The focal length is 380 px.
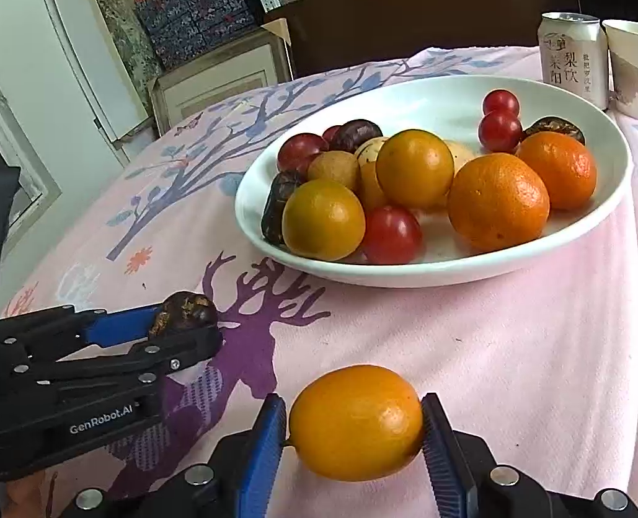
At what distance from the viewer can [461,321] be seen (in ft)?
0.52

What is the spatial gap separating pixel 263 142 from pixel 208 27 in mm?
1176

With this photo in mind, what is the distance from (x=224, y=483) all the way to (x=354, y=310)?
12.2 cm

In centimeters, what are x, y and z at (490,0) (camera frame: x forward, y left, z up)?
(78.1, -43.0, 72.0)

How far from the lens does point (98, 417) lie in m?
0.11

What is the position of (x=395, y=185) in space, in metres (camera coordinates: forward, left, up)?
(0.166, -0.033, 0.033)

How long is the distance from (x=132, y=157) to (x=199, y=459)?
60.14 inches

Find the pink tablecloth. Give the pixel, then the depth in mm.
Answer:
[599, 380], 112 mm

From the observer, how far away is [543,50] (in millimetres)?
256

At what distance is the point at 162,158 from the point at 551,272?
1.757 feet

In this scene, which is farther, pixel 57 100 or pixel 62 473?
pixel 57 100

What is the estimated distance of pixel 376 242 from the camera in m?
0.17

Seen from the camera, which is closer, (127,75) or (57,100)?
(57,100)

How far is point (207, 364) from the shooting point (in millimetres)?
195

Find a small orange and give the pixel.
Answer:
(356,422)

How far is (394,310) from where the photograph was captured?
17.6cm

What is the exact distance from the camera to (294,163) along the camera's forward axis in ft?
0.86

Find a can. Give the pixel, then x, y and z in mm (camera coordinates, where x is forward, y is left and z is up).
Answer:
(568, 55), at (233, -198, 178)

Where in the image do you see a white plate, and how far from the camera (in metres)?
[568,238], 0.128 metres

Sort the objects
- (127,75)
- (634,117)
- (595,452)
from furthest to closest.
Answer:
(127,75) → (634,117) → (595,452)

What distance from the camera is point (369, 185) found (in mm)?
194
